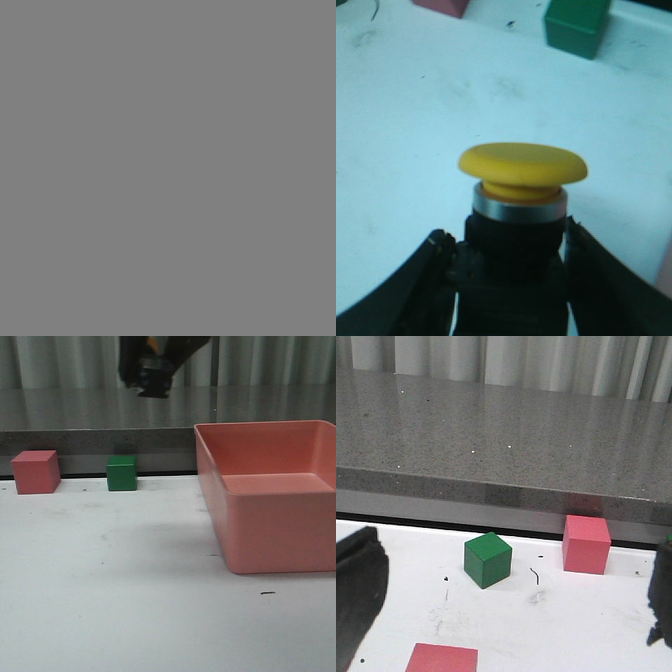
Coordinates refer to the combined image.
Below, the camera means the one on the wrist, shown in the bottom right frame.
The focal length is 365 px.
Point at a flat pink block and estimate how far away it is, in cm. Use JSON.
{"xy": [441, 658], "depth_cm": 33.2}
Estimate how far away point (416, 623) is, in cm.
43.7
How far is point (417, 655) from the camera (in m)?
0.333
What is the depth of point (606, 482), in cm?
60.2
